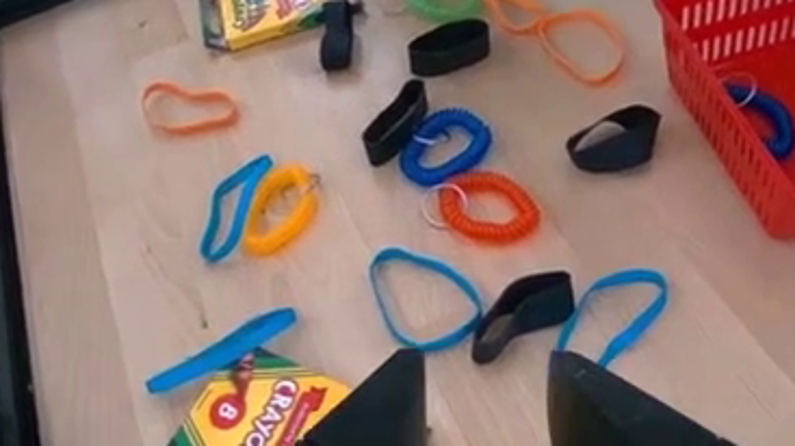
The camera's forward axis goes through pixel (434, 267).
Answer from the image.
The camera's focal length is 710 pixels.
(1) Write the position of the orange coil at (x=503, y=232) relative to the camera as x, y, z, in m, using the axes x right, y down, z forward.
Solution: (0.039, -0.015, 0.372)
